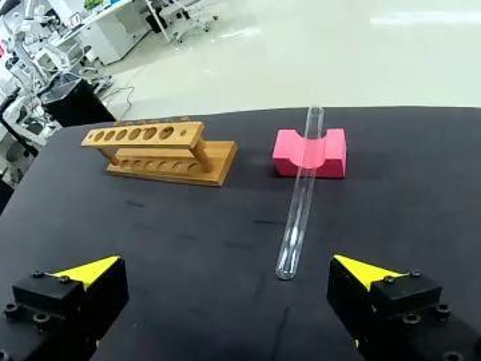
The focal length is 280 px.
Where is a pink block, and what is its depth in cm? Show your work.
Location: (328, 151)
Edges: (273, 153), (345, 153)
Apparent span = 345 - 273 = 72 px
Physical span ≈ 8.0 cm
Depth = focal length × physical span / apparent span = 280 × 8.0 / 72 = 31.1 cm
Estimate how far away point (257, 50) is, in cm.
224.3
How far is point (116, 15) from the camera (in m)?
3.356
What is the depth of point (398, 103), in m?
1.379
